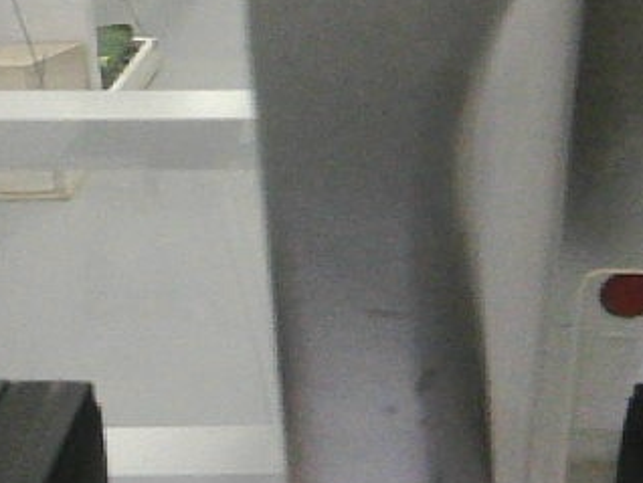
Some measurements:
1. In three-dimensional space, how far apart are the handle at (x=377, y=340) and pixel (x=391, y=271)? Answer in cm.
~0.7 centimeters.
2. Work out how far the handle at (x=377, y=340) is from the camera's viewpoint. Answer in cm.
~7.5 centimeters.
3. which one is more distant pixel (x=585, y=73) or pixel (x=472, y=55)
Pixel (x=585, y=73).
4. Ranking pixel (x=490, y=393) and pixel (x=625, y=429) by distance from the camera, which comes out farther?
Pixel (x=625, y=429).
